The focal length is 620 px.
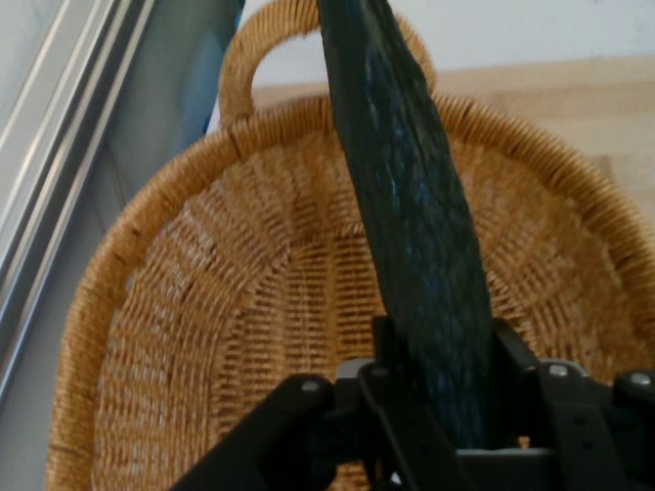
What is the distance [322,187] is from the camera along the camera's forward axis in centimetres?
35.5

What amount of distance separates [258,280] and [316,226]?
46 mm

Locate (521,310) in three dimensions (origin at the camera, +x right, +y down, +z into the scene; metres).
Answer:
(0.100, 0.034, 0.322)

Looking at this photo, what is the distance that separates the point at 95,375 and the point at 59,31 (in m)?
0.344

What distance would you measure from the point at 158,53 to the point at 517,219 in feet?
1.528

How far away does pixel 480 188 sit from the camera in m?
0.333

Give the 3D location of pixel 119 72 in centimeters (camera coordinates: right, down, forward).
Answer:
(-19.0, -15.7, 56.7)

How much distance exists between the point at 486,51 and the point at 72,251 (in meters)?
0.362

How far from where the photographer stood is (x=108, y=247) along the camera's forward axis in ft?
1.015

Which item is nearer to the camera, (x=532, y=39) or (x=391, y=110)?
(x=391, y=110)

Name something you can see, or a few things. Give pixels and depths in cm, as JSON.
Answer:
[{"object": "cucumber", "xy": [410, 205], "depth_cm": 15.5}]

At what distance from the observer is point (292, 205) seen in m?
0.356

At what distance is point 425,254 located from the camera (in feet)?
0.506

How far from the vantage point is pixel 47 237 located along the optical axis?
476mm

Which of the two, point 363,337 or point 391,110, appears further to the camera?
point 363,337

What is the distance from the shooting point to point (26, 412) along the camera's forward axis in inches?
18.77

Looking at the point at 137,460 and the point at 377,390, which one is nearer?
the point at 377,390

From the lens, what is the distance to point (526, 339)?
31.5cm
